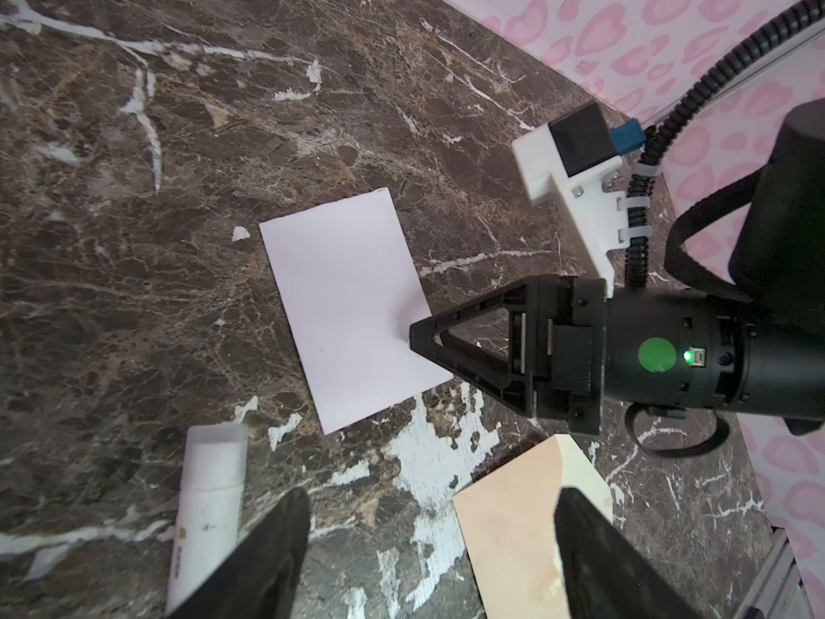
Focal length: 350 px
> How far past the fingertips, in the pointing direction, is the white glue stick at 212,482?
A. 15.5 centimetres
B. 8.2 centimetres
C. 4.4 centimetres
C. 4.4 centimetres
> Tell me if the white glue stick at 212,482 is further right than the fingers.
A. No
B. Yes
A. No
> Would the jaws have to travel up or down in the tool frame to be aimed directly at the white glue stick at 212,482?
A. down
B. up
A. down
